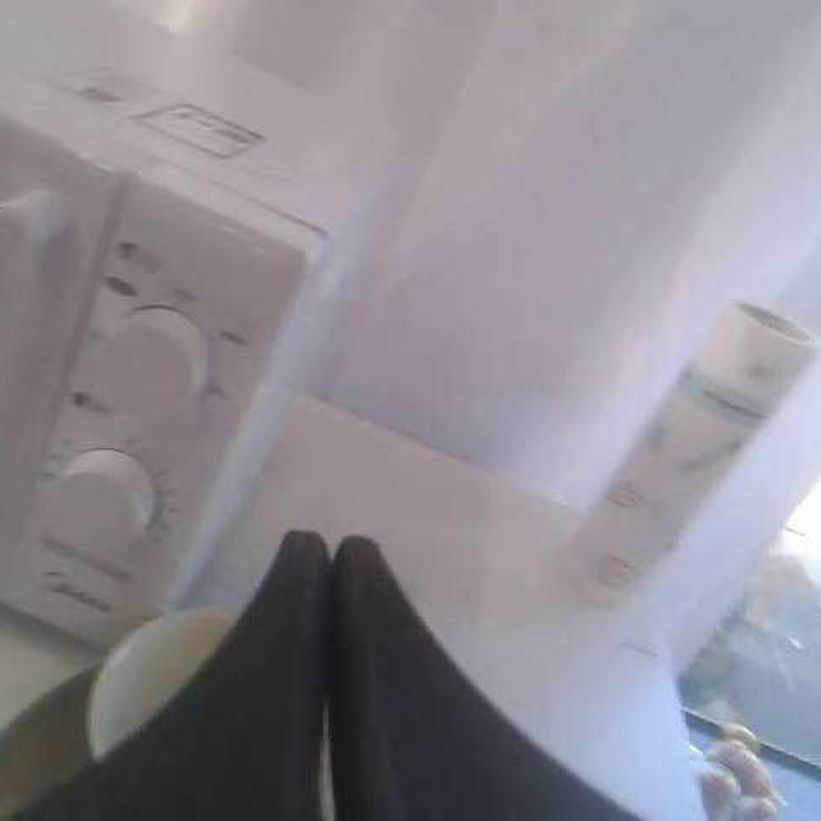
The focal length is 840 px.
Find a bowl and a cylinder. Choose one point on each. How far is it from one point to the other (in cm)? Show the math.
Bowl: pixel (154, 676), depth ≈ 42.6 cm
Cylinder: pixel (693, 437), depth ≈ 61.2 cm
Gap across the image ≈ 36.6 cm
Depth gap = 61.2 - 42.6 = 18.6 cm
Total distance = √(gap across the image² + depth gap²) = √(36.6² + 18.6²) = 41.1 cm
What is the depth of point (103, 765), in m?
0.064
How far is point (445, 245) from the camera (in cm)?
78.2
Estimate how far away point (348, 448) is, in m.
0.765
